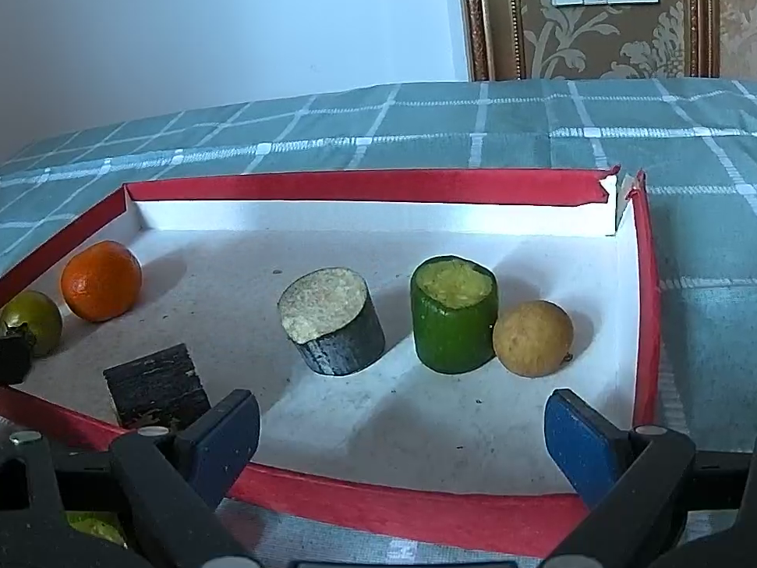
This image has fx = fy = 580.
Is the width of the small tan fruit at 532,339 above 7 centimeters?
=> nope
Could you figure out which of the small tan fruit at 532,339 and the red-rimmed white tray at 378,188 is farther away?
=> The red-rimmed white tray, it's more distant.
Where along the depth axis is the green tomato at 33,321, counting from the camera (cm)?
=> I'd estimate 24.7 centimeters.
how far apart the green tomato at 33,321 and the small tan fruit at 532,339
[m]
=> About 0.234 meters.
